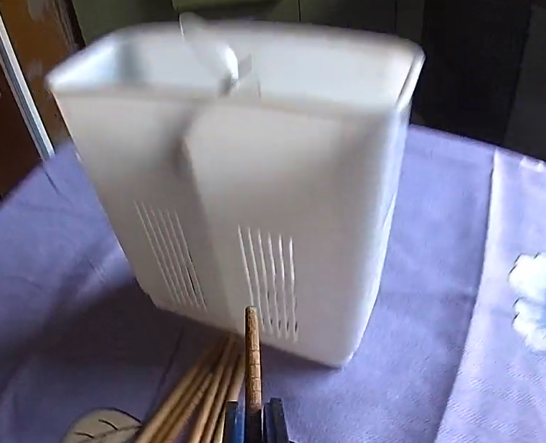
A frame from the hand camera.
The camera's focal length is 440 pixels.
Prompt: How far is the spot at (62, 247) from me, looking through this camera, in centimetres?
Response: The depth is 30.8 centimetres.

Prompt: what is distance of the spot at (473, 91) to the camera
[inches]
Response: Around 47.0 inches.

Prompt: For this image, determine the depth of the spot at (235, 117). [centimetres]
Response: That's 13.2 centimetres.

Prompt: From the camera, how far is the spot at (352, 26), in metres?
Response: Roughly 1.696 metres from the viewpoint.

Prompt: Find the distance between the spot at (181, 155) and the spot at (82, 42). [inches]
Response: 71.0 inches or so.

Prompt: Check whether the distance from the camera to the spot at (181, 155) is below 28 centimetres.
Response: yes

